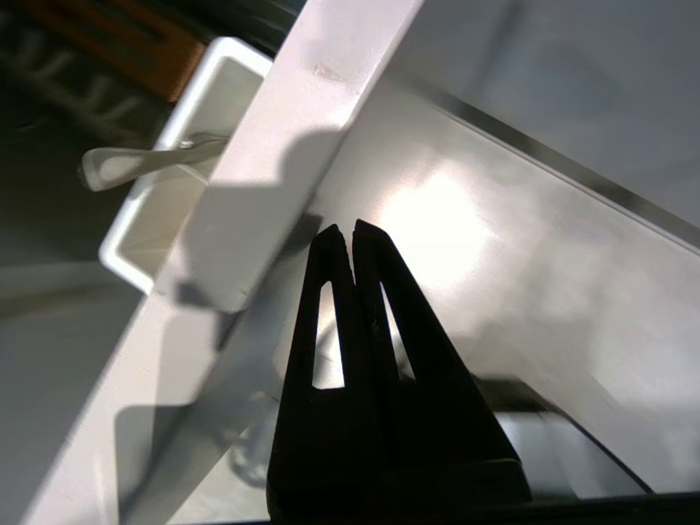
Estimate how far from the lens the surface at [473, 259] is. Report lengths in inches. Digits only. 34.8
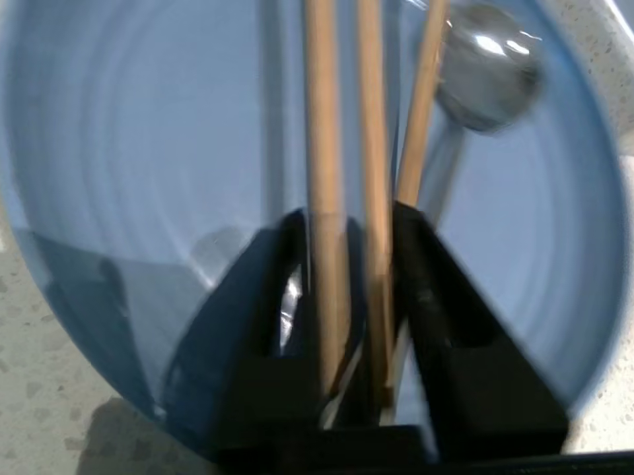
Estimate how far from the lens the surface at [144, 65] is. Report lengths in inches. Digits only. 5.2
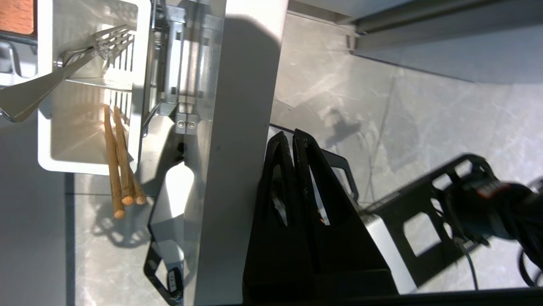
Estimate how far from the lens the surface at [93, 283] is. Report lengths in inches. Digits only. 33.0
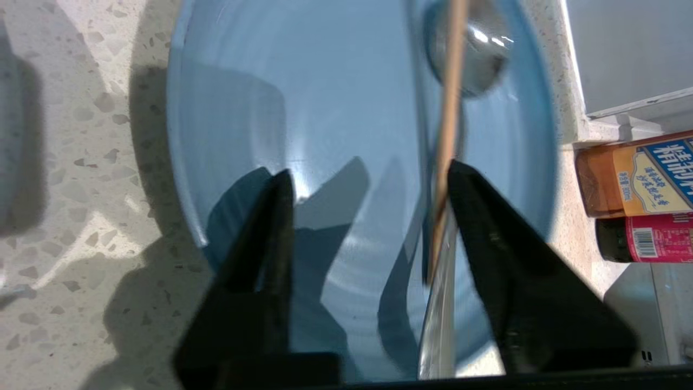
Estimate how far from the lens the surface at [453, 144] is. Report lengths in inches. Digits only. 7.9
